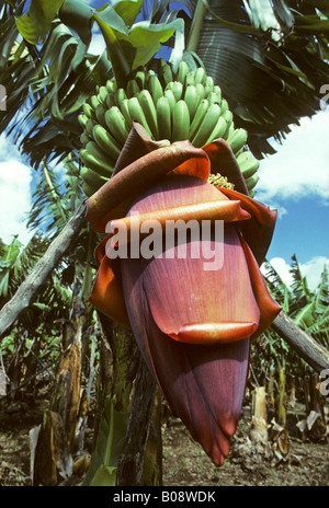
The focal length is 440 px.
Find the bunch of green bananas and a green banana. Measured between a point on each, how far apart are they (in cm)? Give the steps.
Bunch of green bananas: pixel (160, 118), depth ≈ 84.9 cm
Green banana: pixel (149, 112), depth ≈ 87.3 cm
Difference across the image ≈ 3.0 cm
Depth difference = 87.3 - 84.9 = 2.4 cm
Total distance = √(difference across the image² + depth difference²) = √(3.0² + 2.4²) = 3.8 cm
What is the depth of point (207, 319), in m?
0.60
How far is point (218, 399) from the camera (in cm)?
59.7
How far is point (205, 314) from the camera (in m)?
0.60
